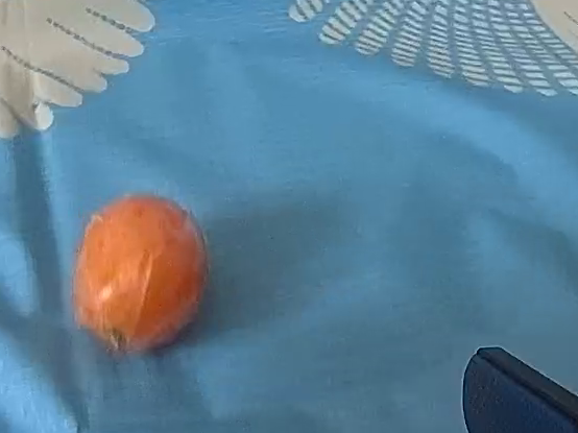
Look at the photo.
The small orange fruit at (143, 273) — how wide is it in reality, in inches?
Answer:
About 1.4in across.
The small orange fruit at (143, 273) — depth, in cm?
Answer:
About 19.4cm from the camera.
